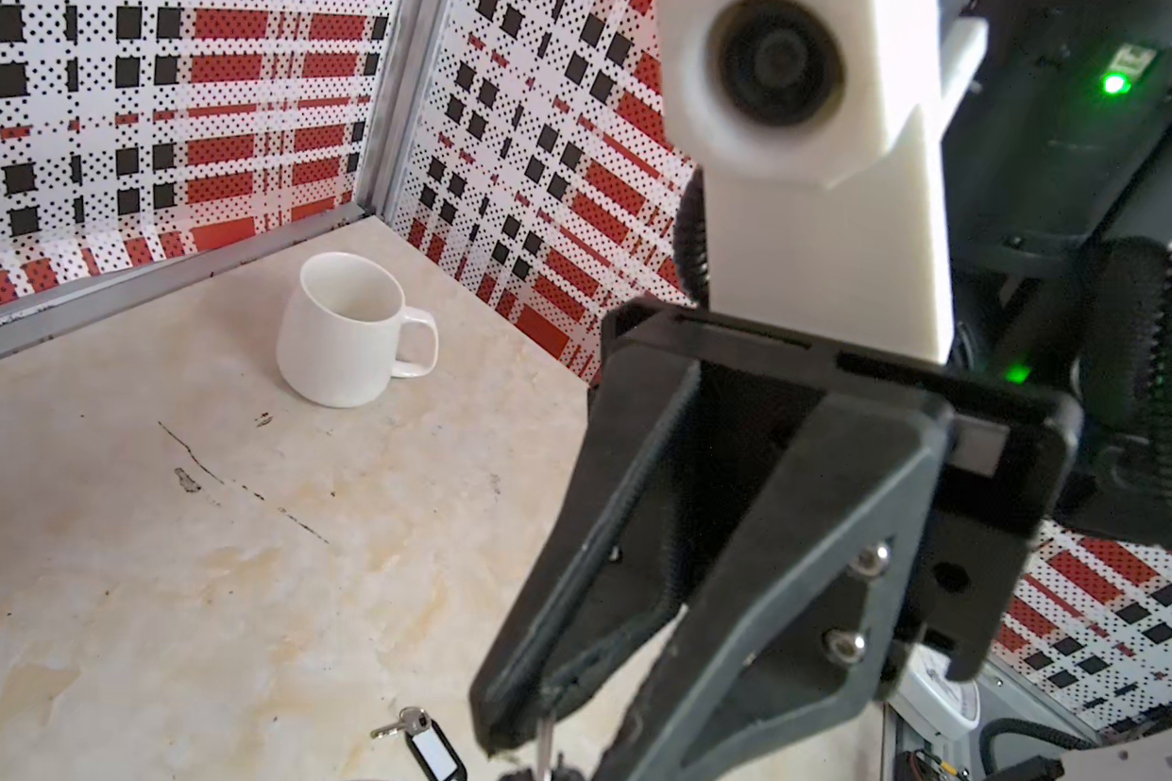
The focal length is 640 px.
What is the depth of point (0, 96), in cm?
40.7
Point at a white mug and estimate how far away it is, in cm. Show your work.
Position in the image: (333, 336)
Edges: (333, 406), (385, 270)
Apparent size = √((385 - 333)² + (406 - 270)²) = 146 px
Actual size ≈ 11.2 cm
Distance = focal length · actual size / apparent size = 640 · 11.2 / 146 = 49.1 cm
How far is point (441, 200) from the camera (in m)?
0.752
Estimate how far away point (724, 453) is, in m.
0.142
